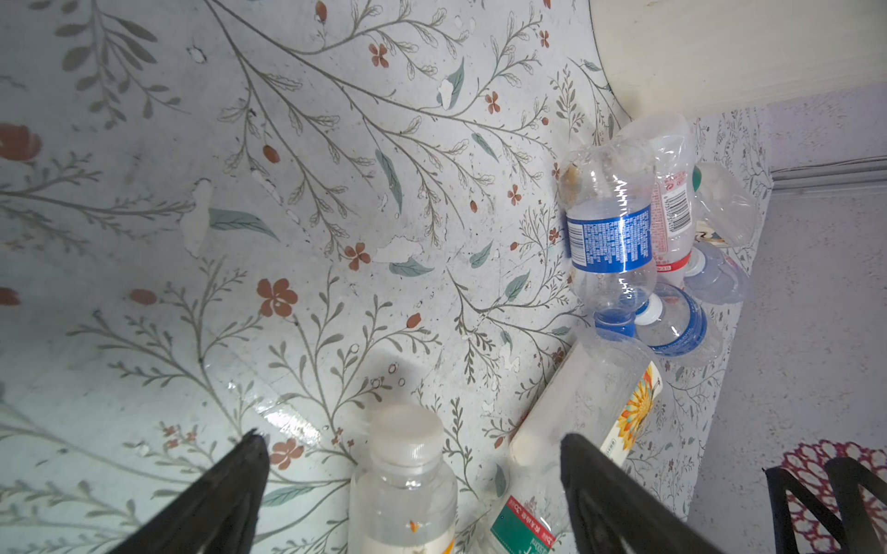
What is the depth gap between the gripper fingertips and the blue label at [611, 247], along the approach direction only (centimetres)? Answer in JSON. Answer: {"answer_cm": 15.4}
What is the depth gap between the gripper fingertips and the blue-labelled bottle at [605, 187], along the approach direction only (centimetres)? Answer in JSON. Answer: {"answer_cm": 17.4}
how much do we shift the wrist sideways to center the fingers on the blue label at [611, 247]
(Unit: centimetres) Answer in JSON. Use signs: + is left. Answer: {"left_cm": -14.9}
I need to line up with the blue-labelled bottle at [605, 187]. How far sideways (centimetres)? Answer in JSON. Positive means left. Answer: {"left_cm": -14.5}
